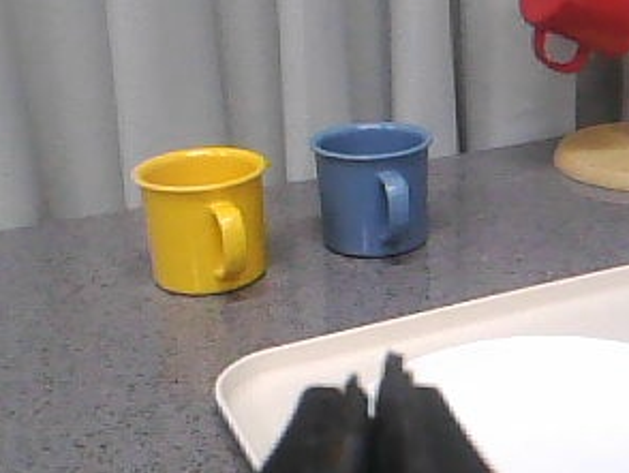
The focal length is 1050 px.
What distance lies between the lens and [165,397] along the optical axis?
506 mm

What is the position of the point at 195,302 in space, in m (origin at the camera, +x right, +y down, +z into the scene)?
(-0.067, 0.038, 0.604)

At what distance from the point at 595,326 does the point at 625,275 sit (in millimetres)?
49

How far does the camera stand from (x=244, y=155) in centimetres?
63.6

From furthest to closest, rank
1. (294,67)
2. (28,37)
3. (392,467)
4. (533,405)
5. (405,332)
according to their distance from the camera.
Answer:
(294,67)
(28,37)
(405,332)
(533,405)
(392,467)

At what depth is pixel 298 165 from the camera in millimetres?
799

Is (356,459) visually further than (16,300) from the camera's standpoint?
No

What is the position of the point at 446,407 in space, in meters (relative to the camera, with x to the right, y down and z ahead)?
(0.014, 0.018, 0.113)

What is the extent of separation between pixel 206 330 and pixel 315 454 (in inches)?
18.58

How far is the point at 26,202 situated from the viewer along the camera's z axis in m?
0.744

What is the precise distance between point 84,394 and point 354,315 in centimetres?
14.8

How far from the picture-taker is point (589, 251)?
634 mm

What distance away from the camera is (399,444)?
104mm

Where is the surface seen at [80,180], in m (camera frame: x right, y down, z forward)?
(-0.168, -0.040, 0.767)

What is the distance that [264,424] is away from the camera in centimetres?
46.9

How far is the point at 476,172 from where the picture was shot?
797 mm

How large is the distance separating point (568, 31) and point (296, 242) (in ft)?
0.765

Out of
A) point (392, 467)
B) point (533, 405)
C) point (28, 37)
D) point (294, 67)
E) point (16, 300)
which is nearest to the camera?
point (392, 467)

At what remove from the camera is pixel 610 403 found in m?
0.453

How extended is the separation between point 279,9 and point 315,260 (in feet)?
0.701

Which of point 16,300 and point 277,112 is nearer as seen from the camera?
point 16,300

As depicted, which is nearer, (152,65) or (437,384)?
(437,384)

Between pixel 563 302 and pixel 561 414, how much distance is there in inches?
4.66
